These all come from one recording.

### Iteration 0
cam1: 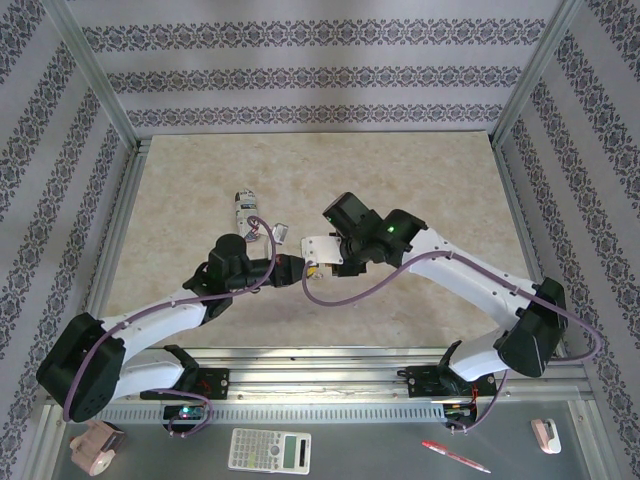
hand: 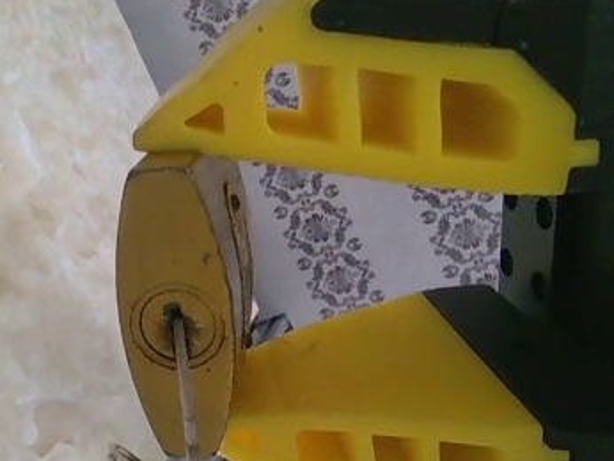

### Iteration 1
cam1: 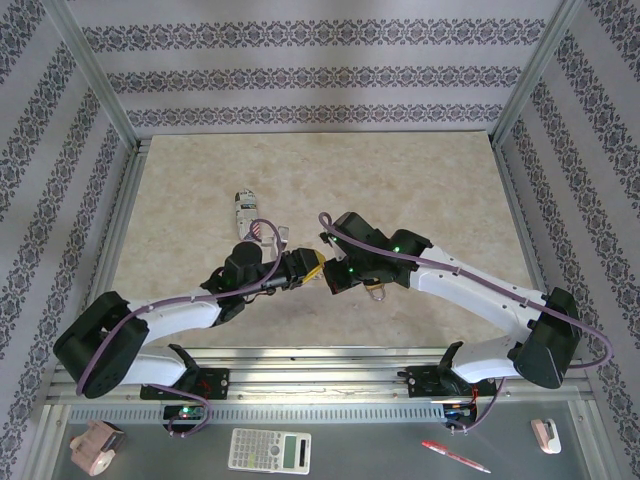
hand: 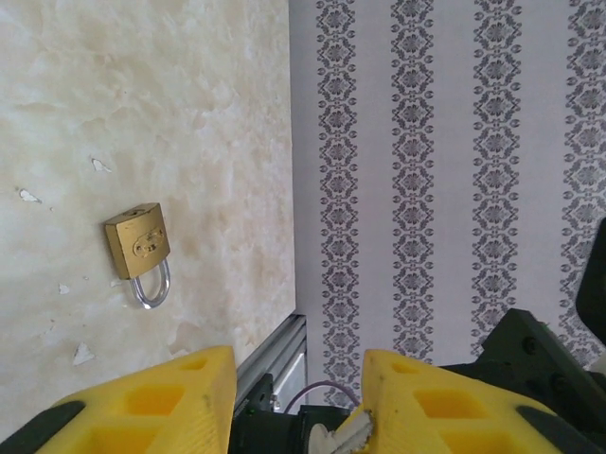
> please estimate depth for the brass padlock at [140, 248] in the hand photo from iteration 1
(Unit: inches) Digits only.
9.8
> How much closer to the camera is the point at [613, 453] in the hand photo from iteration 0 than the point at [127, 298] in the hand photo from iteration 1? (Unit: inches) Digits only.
5.8
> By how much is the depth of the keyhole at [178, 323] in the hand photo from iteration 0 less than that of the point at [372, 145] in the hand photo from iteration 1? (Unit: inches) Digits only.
22.4
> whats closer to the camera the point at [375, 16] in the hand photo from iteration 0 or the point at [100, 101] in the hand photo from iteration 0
point at [375, 16] in the hand photo from iteration 0
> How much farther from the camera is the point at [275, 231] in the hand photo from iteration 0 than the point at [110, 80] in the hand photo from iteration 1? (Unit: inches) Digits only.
19.3
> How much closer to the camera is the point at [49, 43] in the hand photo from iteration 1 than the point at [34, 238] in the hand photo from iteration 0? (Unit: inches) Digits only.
7.3
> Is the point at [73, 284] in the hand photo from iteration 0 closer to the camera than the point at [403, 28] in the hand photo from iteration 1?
yes
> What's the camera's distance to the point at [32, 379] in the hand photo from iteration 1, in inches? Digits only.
7.5
